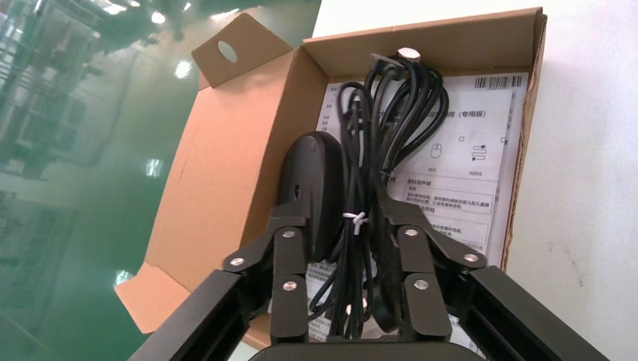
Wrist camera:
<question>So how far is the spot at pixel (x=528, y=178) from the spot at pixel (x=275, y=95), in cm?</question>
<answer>20.1 cm</answer>
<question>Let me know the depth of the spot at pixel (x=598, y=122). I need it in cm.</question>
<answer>20.3 cm</answer>
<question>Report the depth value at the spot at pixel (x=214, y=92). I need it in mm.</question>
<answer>389 mm</answer>
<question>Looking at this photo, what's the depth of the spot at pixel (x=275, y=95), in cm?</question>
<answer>28.0 cm</answer>
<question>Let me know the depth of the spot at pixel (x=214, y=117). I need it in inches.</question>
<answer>14.4 in</answer>
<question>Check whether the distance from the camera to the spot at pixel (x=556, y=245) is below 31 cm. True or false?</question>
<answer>true</answer>
